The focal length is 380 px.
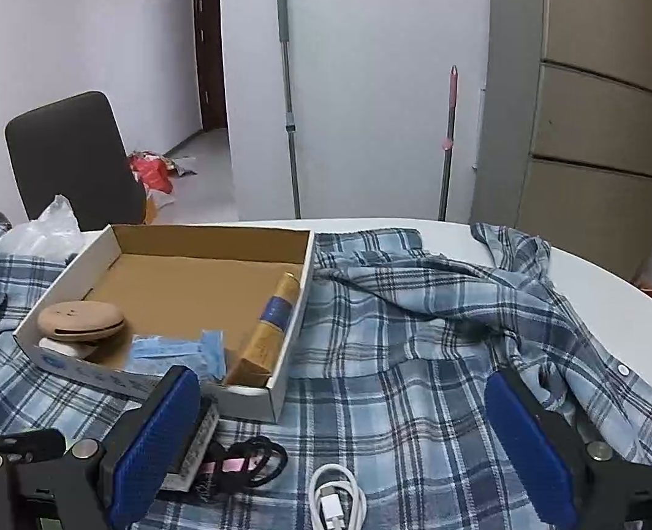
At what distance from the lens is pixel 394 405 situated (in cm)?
24.1

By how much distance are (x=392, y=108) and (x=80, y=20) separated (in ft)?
6.994

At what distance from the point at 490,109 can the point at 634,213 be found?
1.956 feet

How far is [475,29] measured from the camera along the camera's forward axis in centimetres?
105.4

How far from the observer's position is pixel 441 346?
286mm

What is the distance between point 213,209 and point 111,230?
1994 millimetres

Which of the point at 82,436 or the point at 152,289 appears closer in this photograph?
the point at 82,436

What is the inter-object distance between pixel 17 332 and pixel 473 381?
375 millimetres

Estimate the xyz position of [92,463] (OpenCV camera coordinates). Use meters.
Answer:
(-0.051, 0.043, 0.062)

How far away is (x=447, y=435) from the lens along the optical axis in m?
0.223

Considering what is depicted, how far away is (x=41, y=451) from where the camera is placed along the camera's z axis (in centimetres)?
13.5

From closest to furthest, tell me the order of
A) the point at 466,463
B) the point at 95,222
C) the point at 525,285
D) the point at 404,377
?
1. the point at 466,463
2. the point at 404,377
3. the point at 525,285
4. the point at 95,222

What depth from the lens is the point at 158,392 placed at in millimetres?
92

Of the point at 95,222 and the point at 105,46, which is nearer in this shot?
the point at 95,222

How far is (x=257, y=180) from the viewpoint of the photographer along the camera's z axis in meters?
1.445

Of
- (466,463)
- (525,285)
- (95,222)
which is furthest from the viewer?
(95,222)

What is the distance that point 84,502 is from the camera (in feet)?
0.165

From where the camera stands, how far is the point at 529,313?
0.815 feet

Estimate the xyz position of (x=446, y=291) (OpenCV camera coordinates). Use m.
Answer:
(0.099, 0.022, 0.299)

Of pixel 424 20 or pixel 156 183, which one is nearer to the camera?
pixel 424 20

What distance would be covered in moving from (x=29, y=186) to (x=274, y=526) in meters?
1.140

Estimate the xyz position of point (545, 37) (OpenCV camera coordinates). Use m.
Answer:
(0.514, -0.541, 0.661)

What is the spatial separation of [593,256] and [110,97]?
294.3 cm
